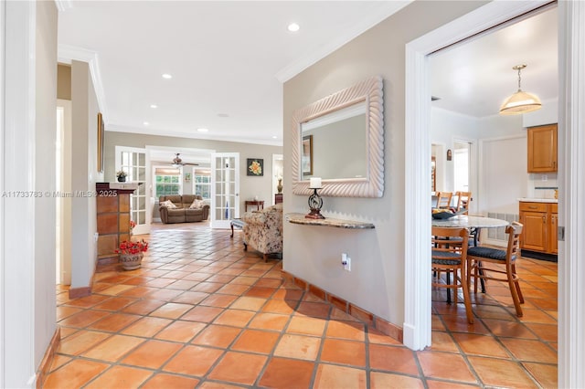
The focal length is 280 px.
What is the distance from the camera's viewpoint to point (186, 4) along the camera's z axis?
2131 millimetres

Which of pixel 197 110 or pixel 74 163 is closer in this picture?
pixel 74 163

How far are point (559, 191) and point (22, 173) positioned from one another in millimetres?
2482

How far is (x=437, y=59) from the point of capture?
311 centimetres

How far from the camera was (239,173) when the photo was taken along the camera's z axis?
8016 millimetres

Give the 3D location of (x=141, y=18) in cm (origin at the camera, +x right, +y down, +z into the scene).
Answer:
(-125, -145, 233)

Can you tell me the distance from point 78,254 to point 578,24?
3988mm

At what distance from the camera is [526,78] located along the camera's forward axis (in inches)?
143

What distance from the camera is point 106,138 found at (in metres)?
6.53

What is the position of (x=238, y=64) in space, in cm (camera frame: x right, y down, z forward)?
(-62, -148, 319)

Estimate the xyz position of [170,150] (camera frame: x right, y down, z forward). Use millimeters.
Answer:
(-3170, -1152, 7324)

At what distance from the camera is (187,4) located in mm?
2131

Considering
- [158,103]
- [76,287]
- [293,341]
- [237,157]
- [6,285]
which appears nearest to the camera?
[6,285]

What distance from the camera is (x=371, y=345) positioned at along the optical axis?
1967 millimetres

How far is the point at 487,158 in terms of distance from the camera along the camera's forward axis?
5.57 metres

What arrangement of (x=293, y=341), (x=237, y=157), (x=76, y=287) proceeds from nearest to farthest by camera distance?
(x=293, y=341), (x=76, y=287), (x=237, y=157)

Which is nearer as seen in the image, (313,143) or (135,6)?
(135,6)

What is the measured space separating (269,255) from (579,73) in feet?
13.2

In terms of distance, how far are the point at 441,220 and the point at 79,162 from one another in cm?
377

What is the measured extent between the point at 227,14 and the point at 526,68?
345 centimetres

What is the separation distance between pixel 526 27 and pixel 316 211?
2466 millimetres

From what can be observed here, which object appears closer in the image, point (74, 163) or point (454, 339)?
point (454, 339)

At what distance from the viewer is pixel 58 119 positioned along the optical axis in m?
3.05
